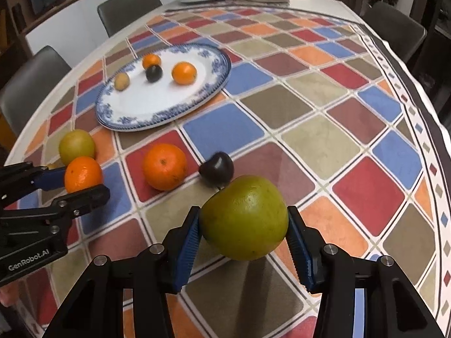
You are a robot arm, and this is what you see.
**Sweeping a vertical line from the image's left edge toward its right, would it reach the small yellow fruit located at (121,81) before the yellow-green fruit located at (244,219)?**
yes

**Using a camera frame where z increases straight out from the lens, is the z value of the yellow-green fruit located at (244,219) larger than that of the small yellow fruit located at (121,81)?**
no

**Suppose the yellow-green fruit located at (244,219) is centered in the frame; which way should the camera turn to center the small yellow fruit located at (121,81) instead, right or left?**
left

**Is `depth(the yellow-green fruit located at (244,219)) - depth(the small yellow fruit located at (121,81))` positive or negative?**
negative

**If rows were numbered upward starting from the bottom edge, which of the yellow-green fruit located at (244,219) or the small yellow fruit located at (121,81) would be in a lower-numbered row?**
the yellow-green fruit

